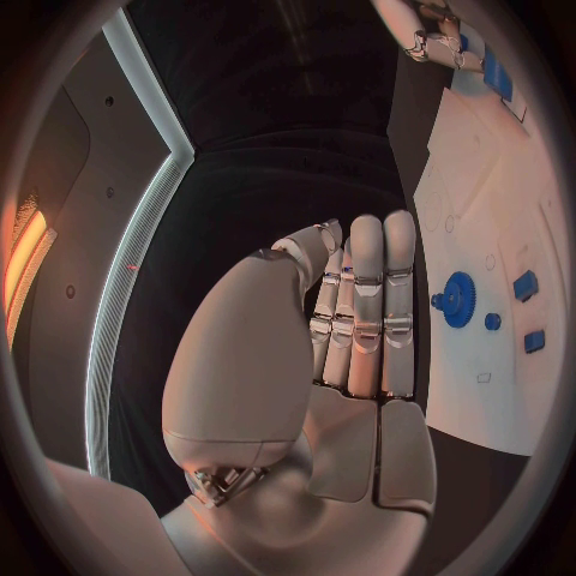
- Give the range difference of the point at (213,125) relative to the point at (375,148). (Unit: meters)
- 0.429 m
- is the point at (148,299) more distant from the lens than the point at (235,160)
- nope
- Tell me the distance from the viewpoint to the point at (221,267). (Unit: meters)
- 0.739 m
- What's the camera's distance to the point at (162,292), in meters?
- 0.835 m
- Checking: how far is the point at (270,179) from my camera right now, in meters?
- 0.840 m
